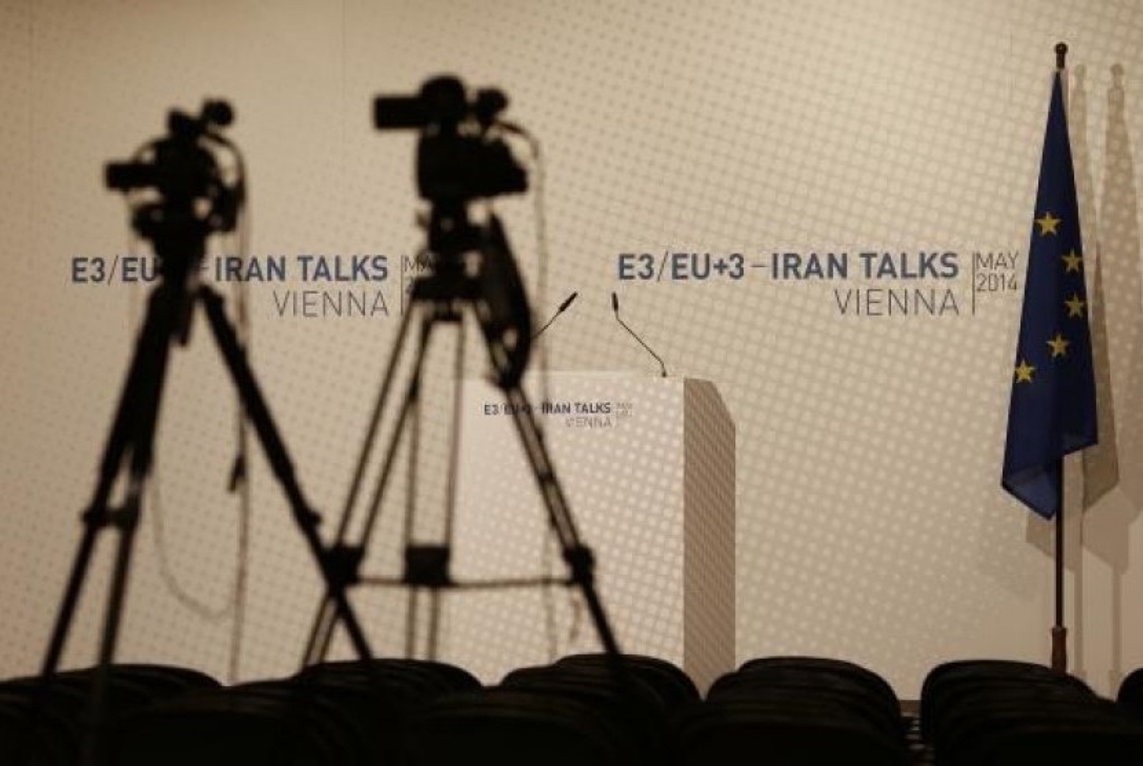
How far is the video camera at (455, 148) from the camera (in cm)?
602.3
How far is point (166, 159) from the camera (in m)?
6.059
